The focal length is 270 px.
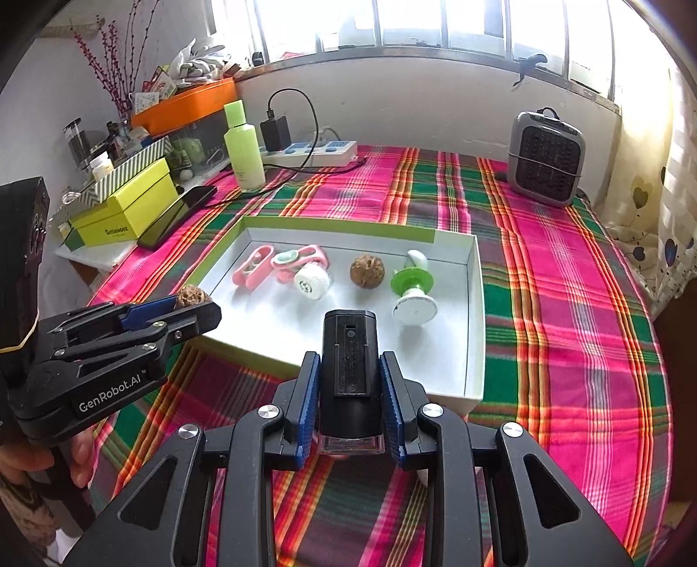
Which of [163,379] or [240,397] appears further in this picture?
[240,397]

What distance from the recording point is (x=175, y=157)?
0.499 meters

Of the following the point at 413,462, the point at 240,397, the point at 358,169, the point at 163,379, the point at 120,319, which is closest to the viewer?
the point at 413,462

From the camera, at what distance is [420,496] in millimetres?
120

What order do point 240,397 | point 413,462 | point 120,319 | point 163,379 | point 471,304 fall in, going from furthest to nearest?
point 471,304 → point 240,397 → point 120,319 → point 163,379 → point 413,462

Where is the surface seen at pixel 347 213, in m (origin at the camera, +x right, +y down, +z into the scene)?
(0.001, -0.096, 0.314)

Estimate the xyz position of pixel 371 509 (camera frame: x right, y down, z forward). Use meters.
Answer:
(0.015, 0.127, 0.119)

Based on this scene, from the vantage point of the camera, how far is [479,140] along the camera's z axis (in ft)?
1.539

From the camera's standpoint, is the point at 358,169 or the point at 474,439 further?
the point at 358,169

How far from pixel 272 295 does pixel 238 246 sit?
3.27 inches

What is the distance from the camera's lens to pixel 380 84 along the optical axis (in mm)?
450

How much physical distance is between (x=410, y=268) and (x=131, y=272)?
0.376 metres

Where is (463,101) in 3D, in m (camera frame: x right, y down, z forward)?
(0.247, -0.401, 0.419)

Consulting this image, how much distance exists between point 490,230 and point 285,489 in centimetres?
31.3

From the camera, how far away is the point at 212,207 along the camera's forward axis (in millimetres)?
381

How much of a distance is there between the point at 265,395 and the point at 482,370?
144mm

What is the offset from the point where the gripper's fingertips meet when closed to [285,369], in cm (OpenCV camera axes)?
(-3.9, 1.2, 3.2)

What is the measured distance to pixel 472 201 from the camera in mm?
318

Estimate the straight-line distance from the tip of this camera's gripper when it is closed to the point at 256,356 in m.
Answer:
0.065

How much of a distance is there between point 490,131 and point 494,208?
299 mm

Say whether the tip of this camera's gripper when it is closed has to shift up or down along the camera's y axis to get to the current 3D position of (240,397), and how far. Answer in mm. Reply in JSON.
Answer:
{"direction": "down", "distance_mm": 40}

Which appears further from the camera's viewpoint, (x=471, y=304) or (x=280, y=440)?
(x=471, y=304)

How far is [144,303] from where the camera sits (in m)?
0.144

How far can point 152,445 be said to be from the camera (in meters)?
0.146

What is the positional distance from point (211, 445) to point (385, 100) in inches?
24.97

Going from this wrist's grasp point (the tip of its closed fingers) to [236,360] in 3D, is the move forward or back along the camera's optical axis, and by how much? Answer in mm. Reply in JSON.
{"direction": "forward", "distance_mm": 55}

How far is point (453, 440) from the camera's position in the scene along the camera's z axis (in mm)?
64
